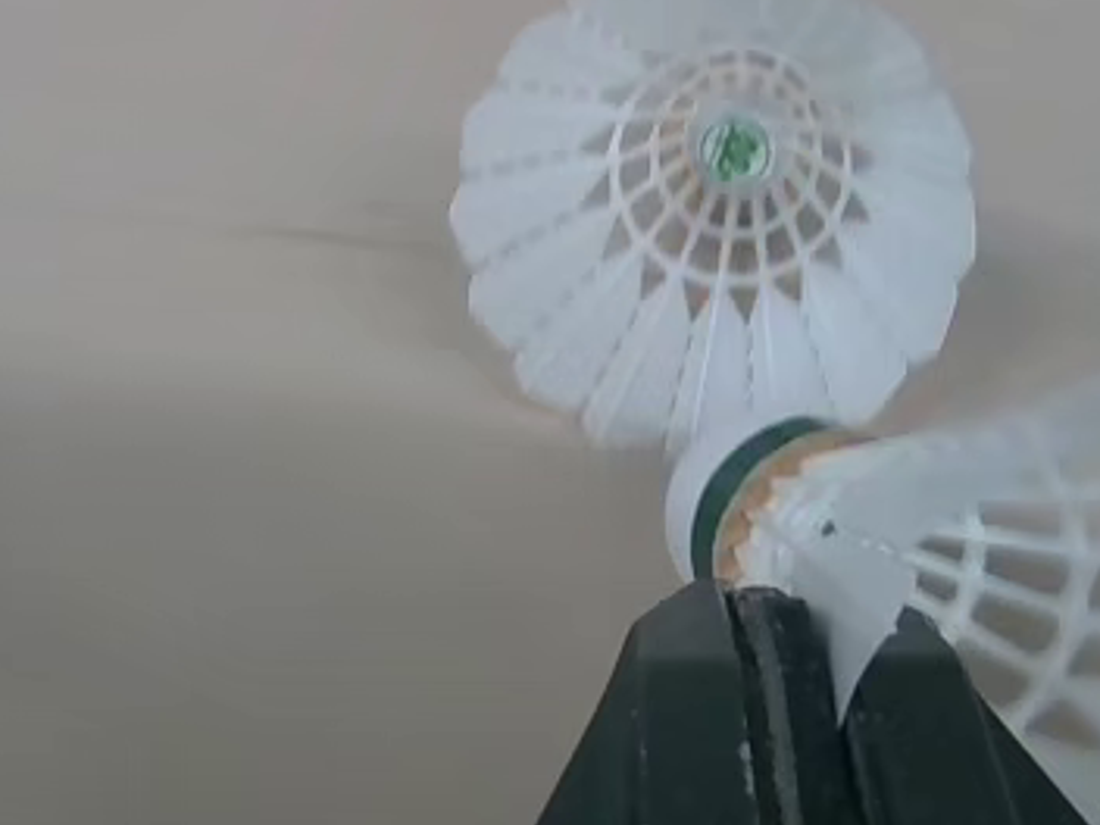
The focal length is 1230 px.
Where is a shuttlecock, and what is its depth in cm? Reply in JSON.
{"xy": [710, 210], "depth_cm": 17.2}
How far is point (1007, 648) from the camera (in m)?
0.121
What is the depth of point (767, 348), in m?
0.171
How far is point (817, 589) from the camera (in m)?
0.088
